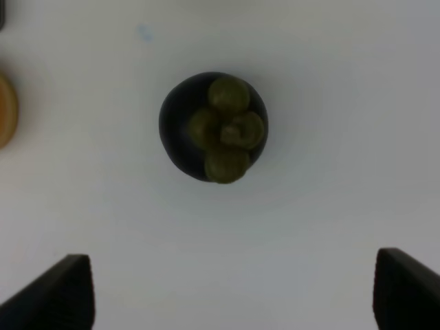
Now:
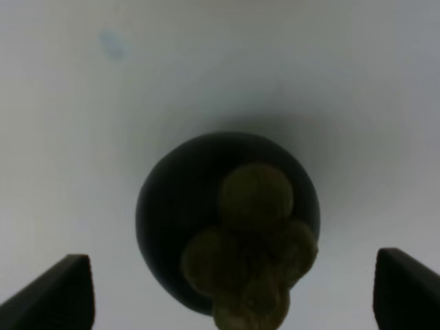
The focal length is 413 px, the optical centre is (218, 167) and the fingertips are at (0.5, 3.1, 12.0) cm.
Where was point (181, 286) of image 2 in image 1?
[182, 150]
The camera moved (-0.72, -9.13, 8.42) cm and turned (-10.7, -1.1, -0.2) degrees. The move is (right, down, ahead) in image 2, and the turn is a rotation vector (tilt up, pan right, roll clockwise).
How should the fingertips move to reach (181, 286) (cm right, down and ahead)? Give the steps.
Same point in image 1: (182, 150)
Lens distortion: small
Without the rotation = (182, 150) rotated by (10.7, 1.1, 0.2) degrees = (189, 71)
Parallax in y = 71 − 286 = -215 px
Pixels from centre = 71 − 167 = -96 px
Depth = (focal length × move down − pixels from centre × move ahead) / parallax = (413 × (-9.13) − (-96) × 8.42) / (-215) = (-3770.69 − (-808.32)) / (-215) = -2962.37 / (-215) = 13.8 cm
Right of the camera = (x − centre x) × depth / focal length = (181 − 218) × 13.8 / 413 = -1.2 cm
Down from the camera = (y − centre y) × depth / focal length = (286 − 167) × 13.8 / 413 = 4.0 cm
Offset = (right, down, depth) − fingertips = (-1.2, 4.0, 13.8) − (0.5, 3.1, 12.0) = (-1.7, 0.9, 1.8) cm
Is that point where the fingertips would close? maybe
